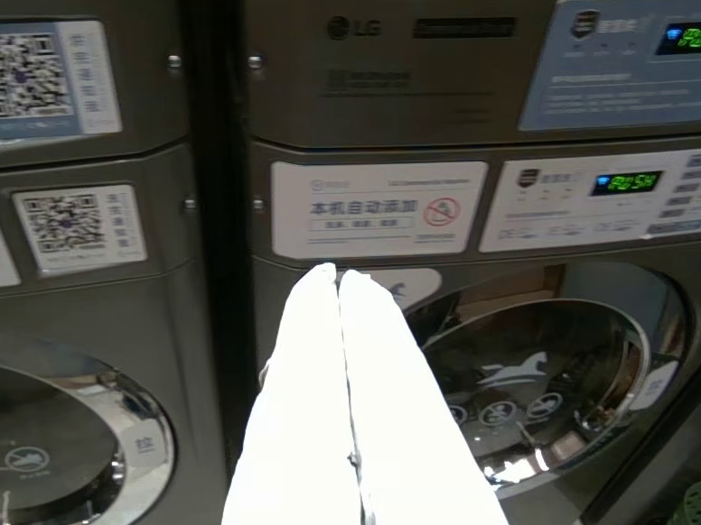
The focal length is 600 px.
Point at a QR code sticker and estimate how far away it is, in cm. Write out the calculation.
Position in the image: (15, 61)
Endpoints: (16, 33), (20, 118)
Span in the image = √((20 - 16)² + (118 - 33)²) = 85 px
True span ≈ 6.1 cm
Depth = focal length × true span / span in the image = 600 × 6.1 / 85 = 43.1 cm
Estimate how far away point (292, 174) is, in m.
0.533
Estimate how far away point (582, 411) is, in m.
0.923
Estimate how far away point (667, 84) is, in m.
0.499
